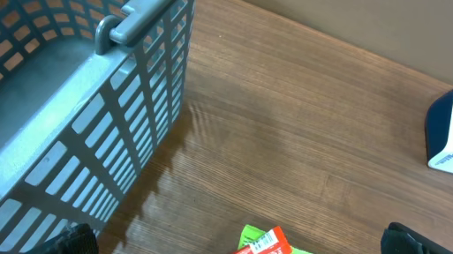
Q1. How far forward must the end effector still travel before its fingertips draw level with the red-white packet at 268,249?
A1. 6.9 in

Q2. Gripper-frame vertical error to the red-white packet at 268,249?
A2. down: 7.6 in

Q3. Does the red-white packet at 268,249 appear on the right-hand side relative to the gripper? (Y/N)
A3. Y

